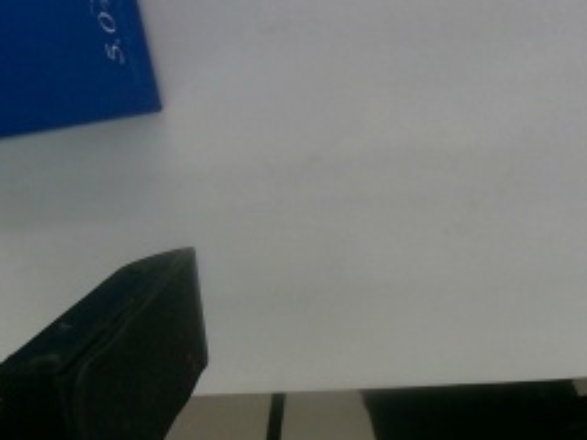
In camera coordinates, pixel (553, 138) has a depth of 207 millimeters.
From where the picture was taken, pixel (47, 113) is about 168 millimeters away.
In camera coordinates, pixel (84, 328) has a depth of 71 millimeters.
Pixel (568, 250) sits 219 millimeters from the camera.
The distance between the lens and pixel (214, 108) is 234 millimeters.
